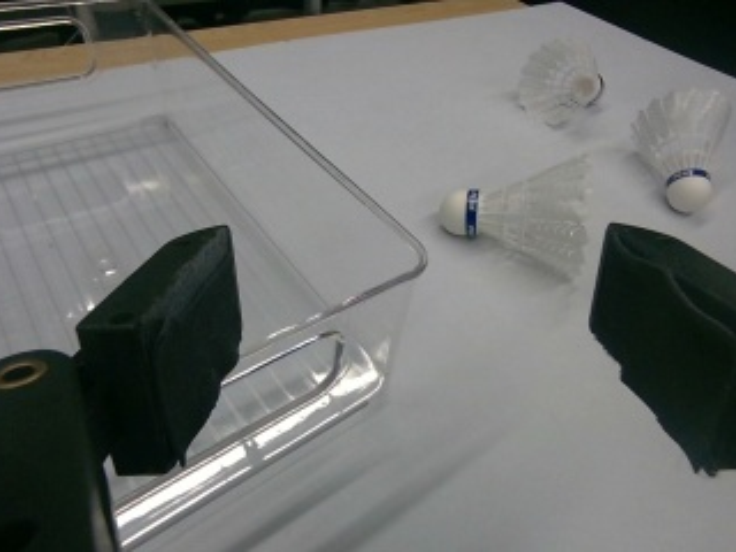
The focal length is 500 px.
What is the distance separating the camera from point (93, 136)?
12.62 inches

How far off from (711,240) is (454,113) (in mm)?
206

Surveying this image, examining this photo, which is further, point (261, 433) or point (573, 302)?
point (573, 302)

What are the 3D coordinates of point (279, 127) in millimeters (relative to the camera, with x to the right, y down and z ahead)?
(-36, -61, 205)

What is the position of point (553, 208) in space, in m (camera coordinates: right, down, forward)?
(0.093, -0.034, 0.248)

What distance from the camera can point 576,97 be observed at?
1.330 ft

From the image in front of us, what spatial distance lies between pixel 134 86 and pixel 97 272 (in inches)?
7.75

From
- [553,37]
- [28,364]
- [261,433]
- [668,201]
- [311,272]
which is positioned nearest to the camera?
[28,364]

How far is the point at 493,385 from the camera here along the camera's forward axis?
22.0 cm

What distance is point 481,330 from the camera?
24.2 centimetres

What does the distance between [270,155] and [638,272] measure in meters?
0.175

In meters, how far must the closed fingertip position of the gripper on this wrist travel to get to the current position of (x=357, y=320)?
0.054

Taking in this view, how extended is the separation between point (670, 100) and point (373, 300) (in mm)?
315

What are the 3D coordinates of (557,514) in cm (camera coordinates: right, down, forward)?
(7.1, 8.9, 18.4)

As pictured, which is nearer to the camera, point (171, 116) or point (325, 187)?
point (325, 187)

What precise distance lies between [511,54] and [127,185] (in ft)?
1.332

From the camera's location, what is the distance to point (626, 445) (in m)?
0.206

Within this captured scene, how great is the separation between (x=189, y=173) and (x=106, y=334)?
25.6 centimetres

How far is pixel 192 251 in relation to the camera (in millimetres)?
89

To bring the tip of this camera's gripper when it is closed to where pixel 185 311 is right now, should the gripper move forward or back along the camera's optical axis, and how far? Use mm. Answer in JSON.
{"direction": "back", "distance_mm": 30}

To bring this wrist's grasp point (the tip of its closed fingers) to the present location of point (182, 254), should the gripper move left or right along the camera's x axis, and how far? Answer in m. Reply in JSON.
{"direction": "left", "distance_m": 0.040}

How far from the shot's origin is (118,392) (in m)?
0.071

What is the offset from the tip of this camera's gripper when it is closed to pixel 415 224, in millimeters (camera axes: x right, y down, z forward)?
(20, -26, 187)

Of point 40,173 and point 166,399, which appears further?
point 40,173

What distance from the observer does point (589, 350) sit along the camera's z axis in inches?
9.46

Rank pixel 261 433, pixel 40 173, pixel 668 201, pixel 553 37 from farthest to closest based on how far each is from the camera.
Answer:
pixel 553 37, pixel 668 201, pixel 40 173, pixel 261 433

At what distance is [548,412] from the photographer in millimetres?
213
